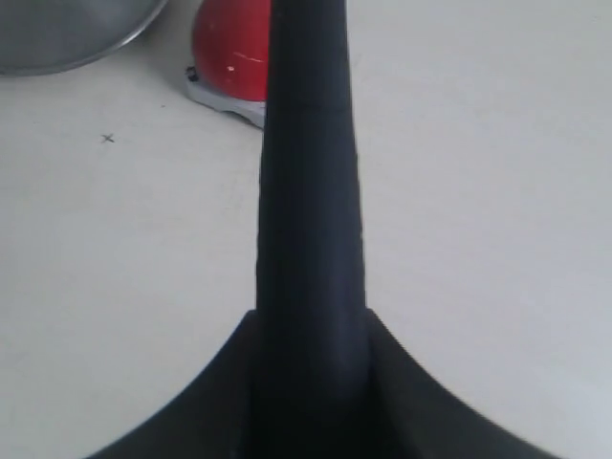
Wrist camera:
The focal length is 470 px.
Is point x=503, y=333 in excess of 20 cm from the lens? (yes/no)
yes
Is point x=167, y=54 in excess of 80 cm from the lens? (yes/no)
no
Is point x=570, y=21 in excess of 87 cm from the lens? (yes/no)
no
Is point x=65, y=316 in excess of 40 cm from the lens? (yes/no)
no
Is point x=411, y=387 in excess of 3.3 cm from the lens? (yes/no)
yes
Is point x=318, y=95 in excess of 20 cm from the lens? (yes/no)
no
